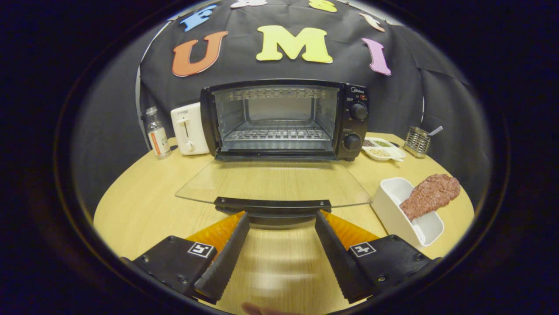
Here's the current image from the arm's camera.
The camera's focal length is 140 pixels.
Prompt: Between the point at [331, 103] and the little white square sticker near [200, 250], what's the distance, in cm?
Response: The distance of the point at [331, 103] from the little white square sticker near [200, 250] is about 33.6 centimeters.

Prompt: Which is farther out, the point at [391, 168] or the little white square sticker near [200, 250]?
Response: Of the point at [391, 168] and the little white square sticker near [200, 250], the one sitting further away is the point at [391, 168].

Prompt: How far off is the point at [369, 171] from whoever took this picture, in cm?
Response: From the viewpoint of this photo, the point at [369, 171] is 27.9 centimeters away.

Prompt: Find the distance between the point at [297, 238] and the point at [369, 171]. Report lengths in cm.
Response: From the point at [297, 238] to the point at [369, 171] it is 23.8 centimeters.

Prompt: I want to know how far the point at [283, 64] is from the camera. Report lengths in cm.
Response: The range from the camera to the point at [283, 64] is 47.6 centimeters.

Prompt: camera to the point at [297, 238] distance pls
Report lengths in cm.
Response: The distance from the camera to the point at [297, 238] is 14.8 centimeters.

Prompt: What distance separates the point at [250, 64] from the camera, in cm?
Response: Relative to the camera, the point at [250, 64] sits at a depth of 46.4 centimeters.

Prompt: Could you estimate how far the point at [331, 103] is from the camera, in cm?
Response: From where the picture was taken, the point at [331, 103] is about 27.1 centimeters away.

